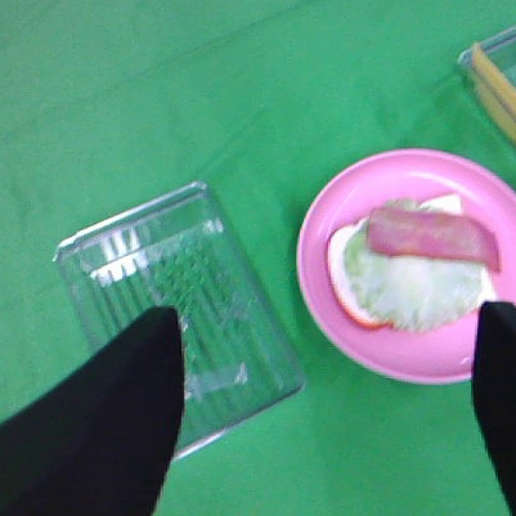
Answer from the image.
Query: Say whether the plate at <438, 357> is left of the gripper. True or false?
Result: False
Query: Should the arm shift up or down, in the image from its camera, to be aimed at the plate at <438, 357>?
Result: down
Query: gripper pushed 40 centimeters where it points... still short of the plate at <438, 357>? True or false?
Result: False
